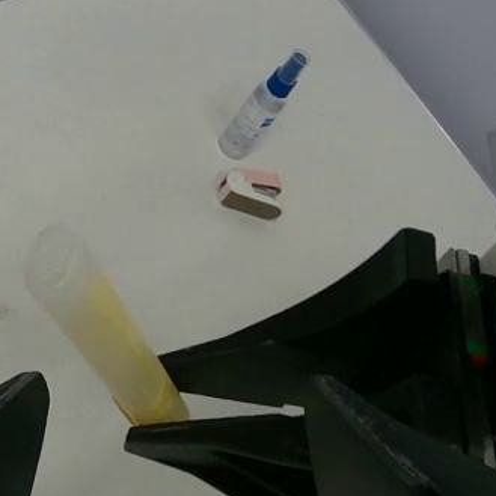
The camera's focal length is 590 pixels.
To center on the tiny bottle at (266,104), the arm must translate right.
The forward offset of the tiny bottle at (266,104) from the gripper's fingertips along the approach axis is 0.40 m.
The Euclidean distance from the gripper fingertips to the yellow highlighter at (68,282) is 0.04 m.
